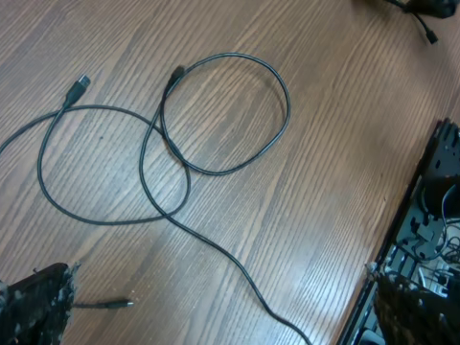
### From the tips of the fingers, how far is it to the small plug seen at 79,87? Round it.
39 centimetres

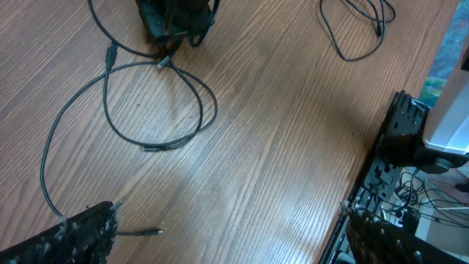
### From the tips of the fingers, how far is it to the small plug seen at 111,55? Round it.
41 centimetres

